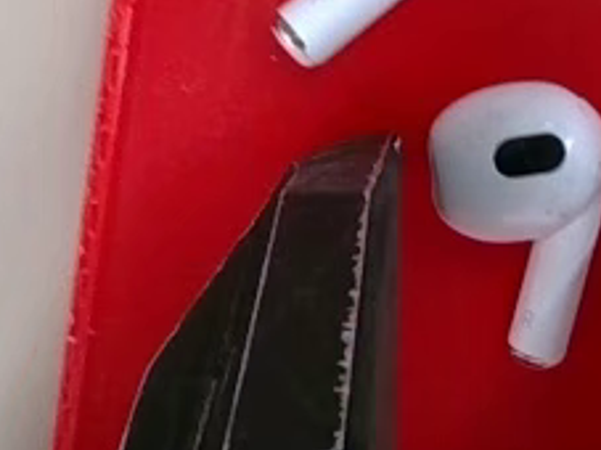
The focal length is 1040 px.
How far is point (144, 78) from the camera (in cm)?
9.9
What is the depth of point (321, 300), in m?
0.07
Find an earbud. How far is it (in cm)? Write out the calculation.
Pixel: (522, 152)
Endpoints: (451, 225), (599, 225)
Size in pixels = 599 - 451 = 148 px
Actual size ≈ 1.5 cm
Distance = focal length × actual size / size in pixels = 1040 × 1.5 / 148 = 10.5 cm
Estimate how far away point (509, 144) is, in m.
0.10
